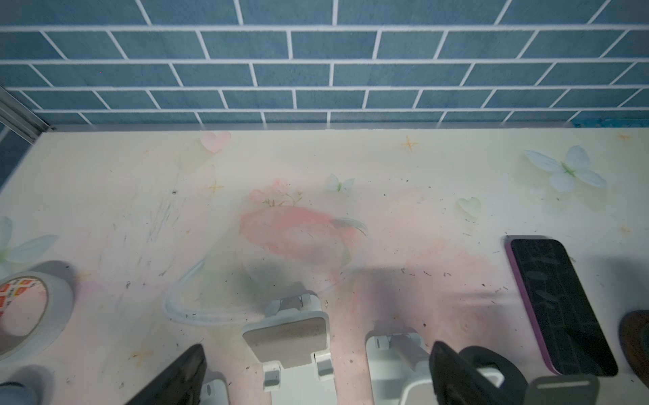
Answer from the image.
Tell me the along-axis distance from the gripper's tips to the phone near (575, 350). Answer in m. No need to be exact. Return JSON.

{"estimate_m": 0.10}

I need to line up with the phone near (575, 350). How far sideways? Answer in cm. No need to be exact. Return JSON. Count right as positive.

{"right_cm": 29}

